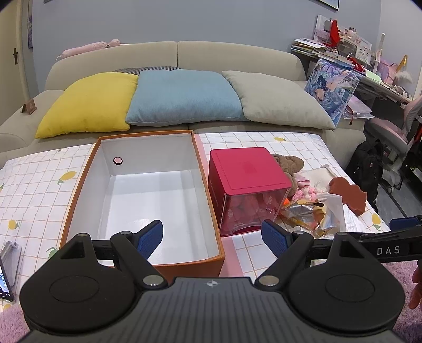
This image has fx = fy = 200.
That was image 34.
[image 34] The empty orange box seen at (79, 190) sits 29 cm from the camera.
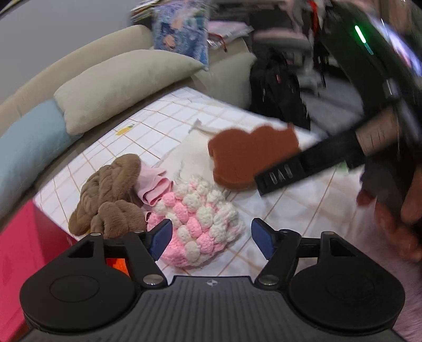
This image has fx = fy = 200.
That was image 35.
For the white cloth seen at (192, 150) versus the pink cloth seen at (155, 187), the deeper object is the white cloth.
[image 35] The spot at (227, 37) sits 71 cm from the camera.
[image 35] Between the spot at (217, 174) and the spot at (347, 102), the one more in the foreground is the spot at (217, 174).
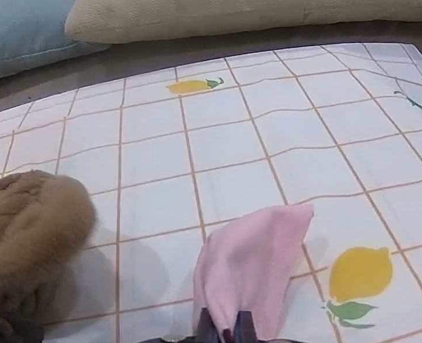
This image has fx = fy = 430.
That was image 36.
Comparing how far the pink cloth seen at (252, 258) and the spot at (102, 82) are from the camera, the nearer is the pink cloth seen at (252, 258).
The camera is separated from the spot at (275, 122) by 33 cm.
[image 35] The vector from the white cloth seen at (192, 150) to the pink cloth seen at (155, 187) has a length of 9 cm.
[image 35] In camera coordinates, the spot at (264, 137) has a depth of 25 cm.
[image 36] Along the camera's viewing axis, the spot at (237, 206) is 26 cm out.
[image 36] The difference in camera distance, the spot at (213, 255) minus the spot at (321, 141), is -15 cm.
